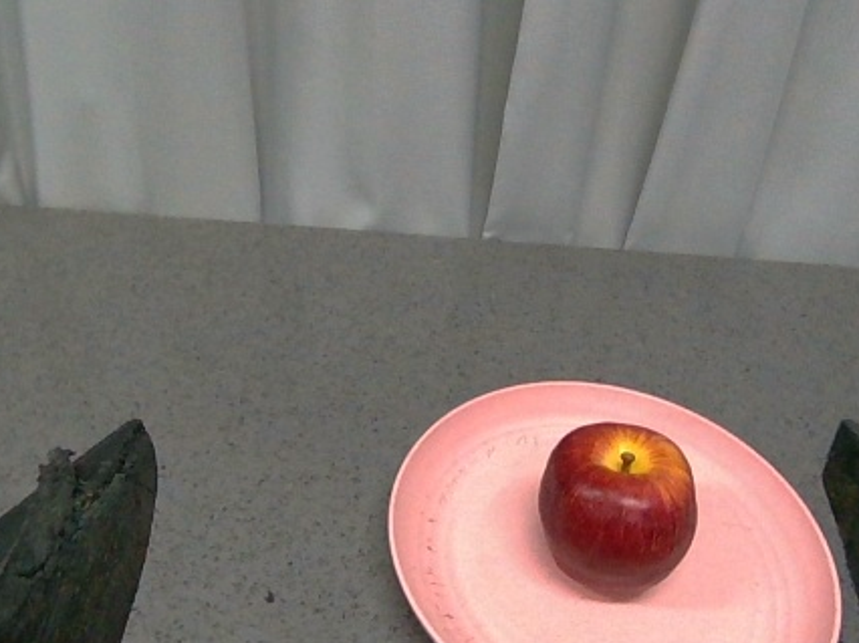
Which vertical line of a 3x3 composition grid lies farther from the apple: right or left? left
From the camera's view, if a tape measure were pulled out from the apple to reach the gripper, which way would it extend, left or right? left
